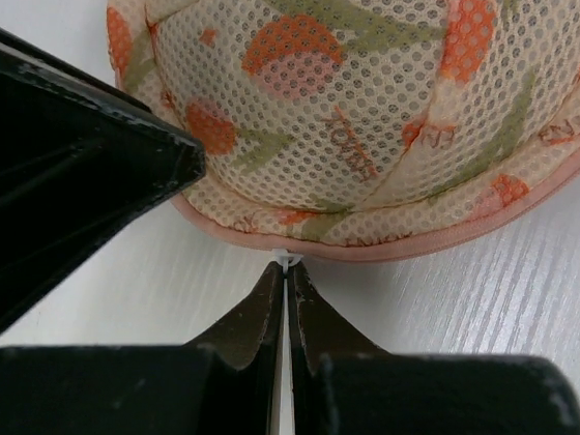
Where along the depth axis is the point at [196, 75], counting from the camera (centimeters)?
12.3 cm from the camera.
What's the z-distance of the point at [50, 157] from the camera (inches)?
It's about 3.4 in away.
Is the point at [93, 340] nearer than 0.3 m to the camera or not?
yes
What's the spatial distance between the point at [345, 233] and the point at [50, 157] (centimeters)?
About 8.1 cm apart.
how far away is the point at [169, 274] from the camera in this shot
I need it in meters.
0.162 m, roughly.
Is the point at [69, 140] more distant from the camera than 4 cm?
yes
